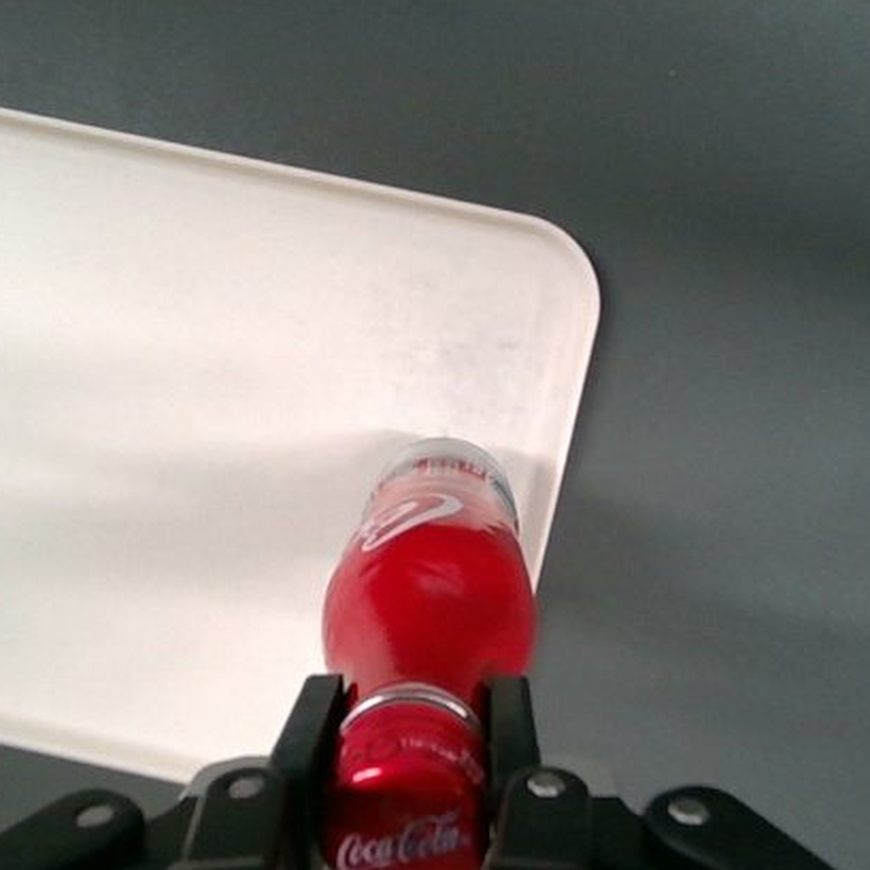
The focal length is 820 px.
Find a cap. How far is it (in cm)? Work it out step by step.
Pixel: (407, 822)
Edge pixels: (326, 802), (483, 802)
Size in the image = 483 - 326 = 157 px
True size ≈ 2.4 cm
Distance from the camera = focal length × true size / size in the image = 820 × 2.4 / 157 = 12.5 cm
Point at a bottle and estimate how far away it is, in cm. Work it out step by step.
Pixel: (430, 609)
Edge pixels: (338, 672), (519, 674)
Size in the image = √((519 - 338)² + (674 - 672)²) = 181 px
True size ≈ 3.8 cm
Distance from the camera = focal length × true size / size in the image = 820 × 3.8 / 181 = 17.2 cm
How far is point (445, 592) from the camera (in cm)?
17.1
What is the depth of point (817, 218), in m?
0.324
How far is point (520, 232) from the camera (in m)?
0.328
